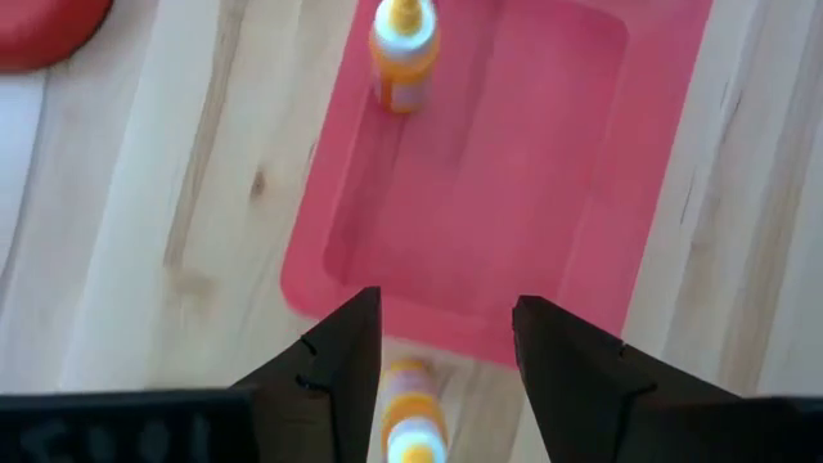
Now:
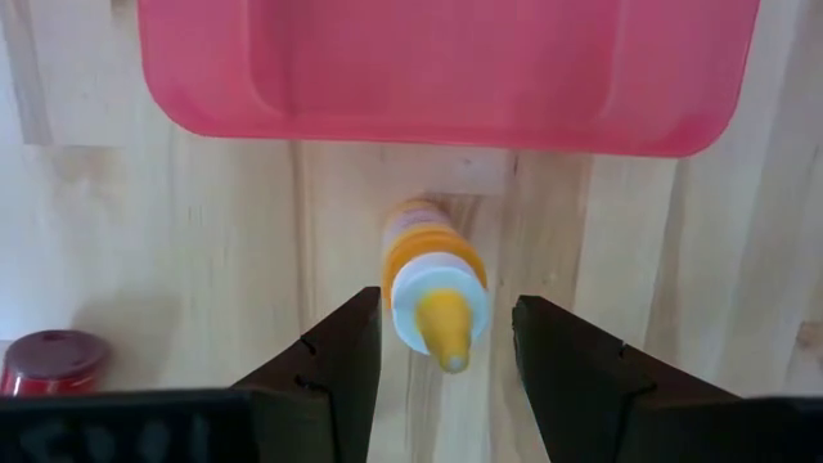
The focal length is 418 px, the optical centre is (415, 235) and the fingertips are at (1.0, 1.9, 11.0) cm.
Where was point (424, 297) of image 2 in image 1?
[408, 450]
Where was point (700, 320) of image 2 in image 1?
out of view
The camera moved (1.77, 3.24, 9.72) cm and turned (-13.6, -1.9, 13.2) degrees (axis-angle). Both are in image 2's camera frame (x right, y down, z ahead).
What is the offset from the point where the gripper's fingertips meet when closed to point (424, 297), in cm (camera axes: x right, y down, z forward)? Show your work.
In image 1: (408, 450)
Lens distortion: small
Corrected for the turn = (408, 450) rotated by (13.6, 1.9, -13.2) degrees = (456, 332)
Parallax in y = 332 − 297 = 35 px
Pixels from centre = 332 − 235 = 97 px
Depth = (focal length × move down − pixels from centre × move ahead) ÷ parallax = (418 × 3.24 − 97 × 9.72) ÷ 35 = (1354.32 − 942.84) ÷ 35 = 411.48 ÷ 35 = 11.8 cm
Right of the camera = (x − centre x) × depth ÷ focal length = (424 − 415) × 11.8 ÷ 418 = 0.3 cm
Down from the camera = (y − centre y) × depth ÷ focal length = (297 − 235) × 11.8 ÷ 418 = 1.8 cm
From the fingertips = (right, down, depth) − fingertips = (0.3, 1.8, 11.8) − (1.0, 1.9, 11.0) = (-0.7, -0.1, 0.8) cm
If I closed now, would that point be between the fingertips? maybe
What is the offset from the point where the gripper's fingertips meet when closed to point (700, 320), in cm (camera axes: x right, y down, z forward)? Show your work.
In image 1: out of view, so can't triangulate
Estimated depth ≈ 22.9 cm
Right of the camera ≈ 15.8 cm
Down from the camera ≈ 4.7 cm
From the fingertips = (right, down, depth) − fingertips = (15.8, 4.7, 22.9) − (1.0, 1.9, 11.0) = (14.8, 2.8, 11.9) cm
If I closed now, would that point be between the fingertips? no
